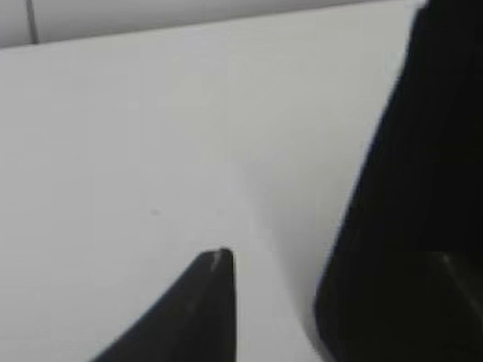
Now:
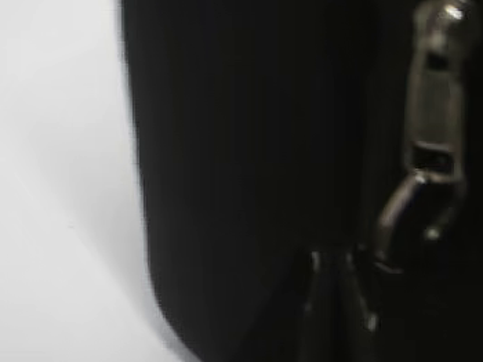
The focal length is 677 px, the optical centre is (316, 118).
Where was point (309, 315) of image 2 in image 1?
on the gripper
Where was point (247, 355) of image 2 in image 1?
on the gripper
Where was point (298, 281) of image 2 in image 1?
on the gripper
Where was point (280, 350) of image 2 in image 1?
on the gripper
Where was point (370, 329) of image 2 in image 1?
on the gripper
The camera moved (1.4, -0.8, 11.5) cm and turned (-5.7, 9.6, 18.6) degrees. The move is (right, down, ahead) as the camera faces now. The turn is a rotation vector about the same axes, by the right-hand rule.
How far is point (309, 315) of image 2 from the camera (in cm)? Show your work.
In image 1: it moves with the camera, so can't triangulate
Estimated depth ≈ 9.4 cm
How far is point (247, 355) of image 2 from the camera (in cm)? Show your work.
In image 1: it moves with the camera, so can't triangulate
Estimated depth ≈ 8.4 cm
